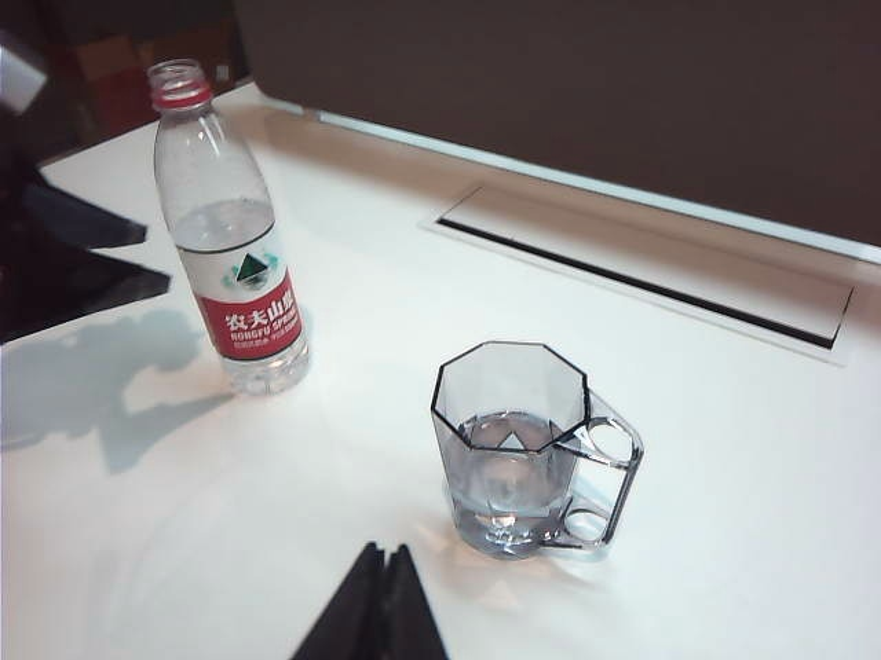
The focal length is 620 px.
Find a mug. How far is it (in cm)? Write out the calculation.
Pixel: (518, 415)
Edges: (526, 342), (550, 546)
Apparent size = √((550 - 526)² + (546 - 342)²) = 205 px
Real size ≈ 11.5 cm
Distance = focal length × real size / apparent size = 620 × 11.5 / 205 = 34.8 cm
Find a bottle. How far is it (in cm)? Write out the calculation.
Pixel: (218, 213)
Edges: (168, 62), (278, 391)
Apparent size = √((278 - 168)² + (391 - 62)²) = 347 px
Real size ≈ 22.8 cm
Distance = focal length × real size / apparent size = 620 × 22.8 / 347 = 40.7 cm
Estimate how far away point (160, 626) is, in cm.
33.5
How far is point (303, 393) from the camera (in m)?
0.466
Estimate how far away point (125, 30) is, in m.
2.454
